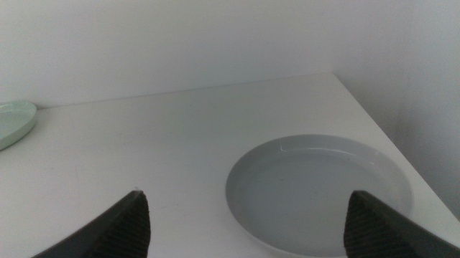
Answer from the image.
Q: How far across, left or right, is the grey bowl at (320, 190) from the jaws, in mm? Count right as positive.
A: 94
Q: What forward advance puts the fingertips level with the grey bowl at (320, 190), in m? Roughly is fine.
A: 0.21
